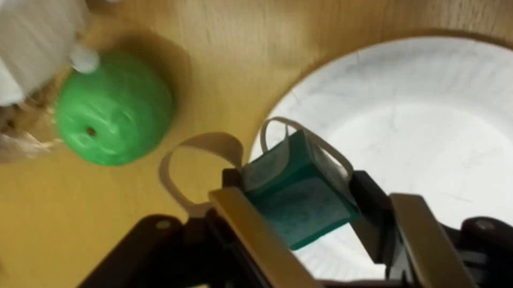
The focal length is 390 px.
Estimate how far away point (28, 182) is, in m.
0.424
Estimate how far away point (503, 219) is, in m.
0.270
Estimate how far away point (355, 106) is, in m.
0.263
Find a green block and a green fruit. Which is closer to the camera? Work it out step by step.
Green block: pixel (297, 193), depth ≈ 14.1 cm
Green fruit: pixel (116, 108), depth ≈ 26.3 cm
Comparison: 14.1 < 26.3
Closer to the camera: green block
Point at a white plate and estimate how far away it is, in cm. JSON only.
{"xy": [437, 109], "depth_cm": 24.9}
